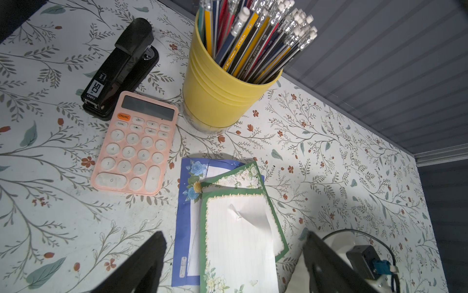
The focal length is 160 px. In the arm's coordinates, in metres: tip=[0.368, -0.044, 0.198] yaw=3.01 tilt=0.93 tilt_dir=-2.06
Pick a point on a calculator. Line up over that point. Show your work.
Calculator: at (134, 154)
Going straight down, the gripper lands at: (182, 225)
Offset right in the picture ≈ -0.081 m
Offset up in the picture ≈ 0.090 m
Picture right, in the arm's axes = (cos(yaw), sin(yaw)) = (cos(3.01), sin(3.01)) = (-0.991, 0.131)
Picture up, in the arm's axes = (-sin(yaw), cos(yaw)) = (-0.131, -0.991)
Move = offset right × picture right + offset up × picture up = -0.081 × (-0.991, 0.131) + 0.090 × (-0.131, -0.991) = (0.068, -0.100) m
New position = tip + move = (0.368, -0.044) + (0.068, -0.100) = (0.436, -0.144) m
Distance to move = √(0.068² + (-0.100)²) = 0.121 m
Lined up before moving (within 0.02 m)? 0.121 ≥ 0.02, so no
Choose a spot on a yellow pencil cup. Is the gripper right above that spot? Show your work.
Yellow pencil cup: at (218, 97)
Going straight down, the gripper lands at: (182, 225)
Offset right in the picture ≈ 0.007 m
Offset up in the picture ≈ 0.135 m
Picture right, in the arm's axes = (cos(yaw), sin(yaw)) = (cos(3.01), sin(3.01)) = (-0.991, 0.131)
Picture up, in the arm's axes = (-sin(yaw), cos(yaw)) = (-0.131, -0.991)
Move = offset right × picture right + offset up × picture up = 0.007 × (-0.991, 0.131) + 0.135 × (-0.131, -0.991) = (-0.025, -0.133) m
New position = tip + move = (0.368, -0.044) + (-0.025, -0.133) = (0.343, -0.177) m
Distance to move = √((-0.025)² + (-0.133)²) = 0.135 m
Lined up (within 0.02 m)? 0.135 ≥ 0.02, so no
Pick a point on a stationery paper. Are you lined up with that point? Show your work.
Stationery paper: at (238, 266)
Going straight down, the gripper lands at: (182, 225)
Offset right in the picture ≈ 0.092 m
Offset up in the picture ≈ -0.057 m
Picture right, in the arm's axes = (cos(yaw), sin(yaw)) = (cos(3.01), sin(3.01)) = (-0.991, 0.131)
Picture up, in the arm's axes = (-sin(yaw), cos(yaw)) = (-0.131, -0.991)
Move = offset right × picture right + offset up × picture up = 0.092 × (-0.991, 0.131) + (-0.057) × (-0.131, -0.991) = (-0.084, 0.069) m
New position = tip + move = (0.368, -0.044) + (-0.084, 0.069) = (0.284, 0.025) m
Distance to move = √((-0.084)² + 0.069²) = 0.109 m
Lined up (within 0.02 m)? 0.109 ≥ 0.02, so no
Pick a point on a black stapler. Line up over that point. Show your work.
Black stapler: at (134, 57)
Going straight down, the gripper lands at: (182, 225)
Offset right in the picture ≈ -0.103 m
Offset up in the picture ≈ 0.219 m
Picture right, in the arm's axes = (cos(yaw), sin(yaw)) = (cos(3.01), sin(3.01)) = (-0.991, 0.131)
Picture up, in the arm's axes = (-sin(yaw), cos(yaw)) = (-0.131, -0.991)
Move = offset right × picture right + offset up × picture up = -0.103 × (-0.991, 0.131) + 0.219 × (-0.131, -0.991) = (0.073, -0.231) m
New position = tip + move = (0.368, -0.044) + (0.073, -0.231) = (0.441, -0.275) m
Distance to move = √(0.073² + (-0.231)²) = 0.242 m
Lined up before moving (within 0.02 m)? 0.242 ≥ 0.02, so no
